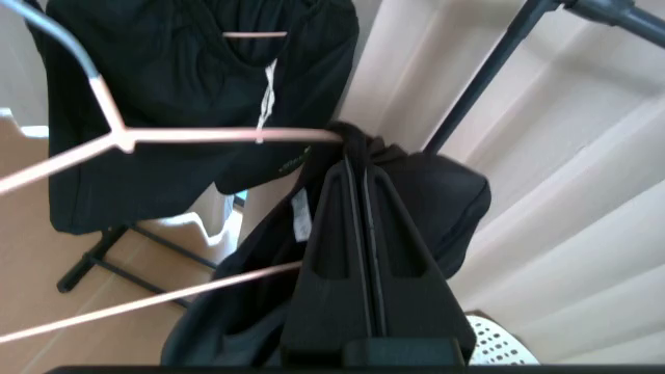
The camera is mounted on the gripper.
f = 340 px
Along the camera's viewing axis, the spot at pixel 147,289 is 114.5 centimetres out.
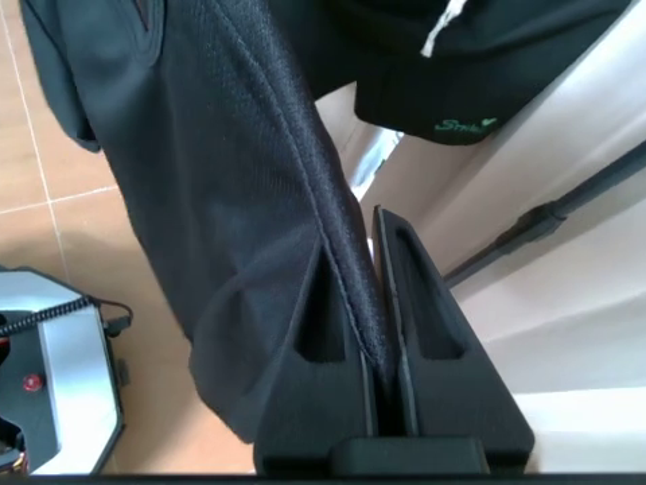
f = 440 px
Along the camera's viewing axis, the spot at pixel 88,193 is 116.9 centimetres out.
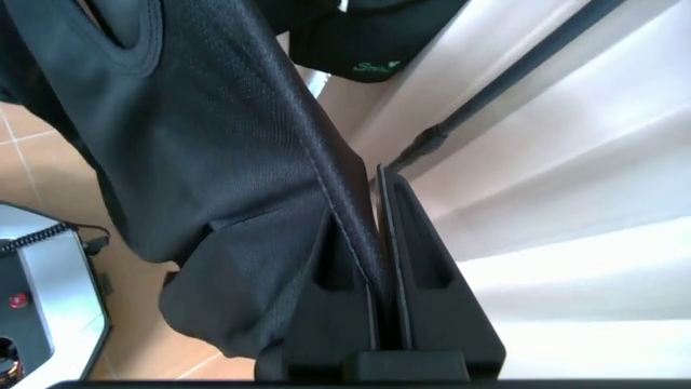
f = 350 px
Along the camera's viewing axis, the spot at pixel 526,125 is 57.5 centimetres out.
